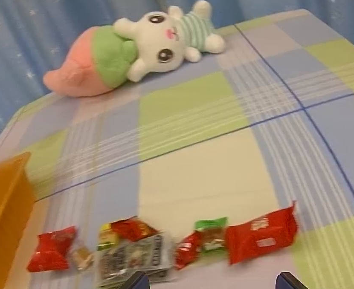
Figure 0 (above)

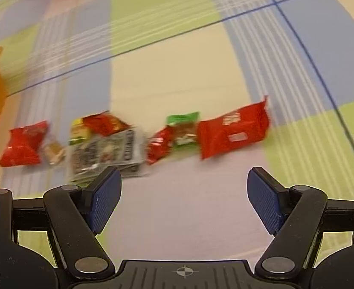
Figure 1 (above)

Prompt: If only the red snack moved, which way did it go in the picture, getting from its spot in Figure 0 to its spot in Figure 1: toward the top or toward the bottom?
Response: Toward the top.

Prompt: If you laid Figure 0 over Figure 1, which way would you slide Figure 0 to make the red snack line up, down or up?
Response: Up.

